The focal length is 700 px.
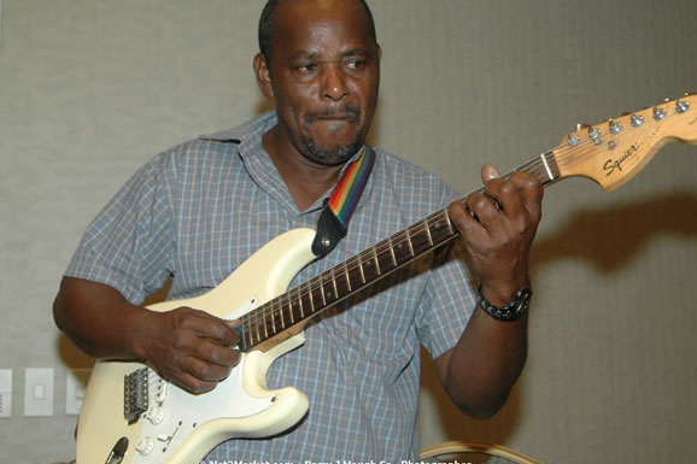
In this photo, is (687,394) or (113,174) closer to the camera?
(113,174)

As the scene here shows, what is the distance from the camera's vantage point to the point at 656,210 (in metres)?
2.69

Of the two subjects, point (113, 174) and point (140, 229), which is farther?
point (113, 174)

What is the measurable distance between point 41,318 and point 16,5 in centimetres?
97

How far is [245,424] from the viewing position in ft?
4.08

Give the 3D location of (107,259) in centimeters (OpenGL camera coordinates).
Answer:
(-51, -6, -149)

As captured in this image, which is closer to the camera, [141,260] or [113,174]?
[141,260]

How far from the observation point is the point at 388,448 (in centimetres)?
142

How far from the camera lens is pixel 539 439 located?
8.20 feet

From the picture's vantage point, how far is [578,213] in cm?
258

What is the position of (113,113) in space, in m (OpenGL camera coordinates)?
(-0.75, 0.38, -2.22)

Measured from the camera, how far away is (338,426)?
1.38m

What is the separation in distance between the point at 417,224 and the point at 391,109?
4.22 feet

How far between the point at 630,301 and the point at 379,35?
134cm

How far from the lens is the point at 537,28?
8.52 ft

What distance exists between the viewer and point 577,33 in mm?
2636

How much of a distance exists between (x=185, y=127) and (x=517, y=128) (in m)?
1.18

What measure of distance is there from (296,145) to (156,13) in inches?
40.9

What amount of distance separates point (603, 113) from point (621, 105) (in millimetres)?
77

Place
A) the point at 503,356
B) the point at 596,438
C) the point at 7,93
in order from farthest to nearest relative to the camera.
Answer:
the point at 596,438 → the point at 7,93 → the point at 503,356

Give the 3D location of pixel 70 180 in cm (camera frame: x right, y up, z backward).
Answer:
(-87, 16, -218)

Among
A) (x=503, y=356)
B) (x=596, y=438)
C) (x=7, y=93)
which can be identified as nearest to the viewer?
(x=503, y=356)

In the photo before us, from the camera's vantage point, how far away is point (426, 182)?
5.18 feet
